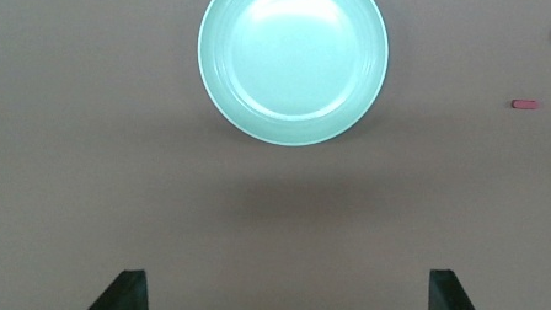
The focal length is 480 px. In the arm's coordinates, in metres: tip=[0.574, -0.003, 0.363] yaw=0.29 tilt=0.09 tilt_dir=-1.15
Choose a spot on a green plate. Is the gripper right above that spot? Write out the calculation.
Green plate: at (293, 36)
Going straight down, the gripper lands at: (306, 98)
Offset right in the image ≈ -0.012 m
Offset up in the image ≈ 0.067 m
Image right, in the arm's axes = (cos(yaw), sin(yaw)) = (cos(0.29), sin(0.29)) = (0.958, 0.286)
Image up, in the arm's axes = (-sin(yaw), cos(yaw)) = (-0.286, 0.958)
Move = offset right × image right + offset up × image up = -0.012 × (0.958, 0.286) + 0.067 × (-0.286, 0.958) = (-0.031, 0.061) m
Goal = tip + move = (0.574, -0.003) + (-0.031, 0.061) = (0.543, 0.058) m
Distance to move = √((-0.031)² + 0.061²) = 0.068 m
Lined up (within 0.02 m)? 0.068 ≥ 0.02, so no
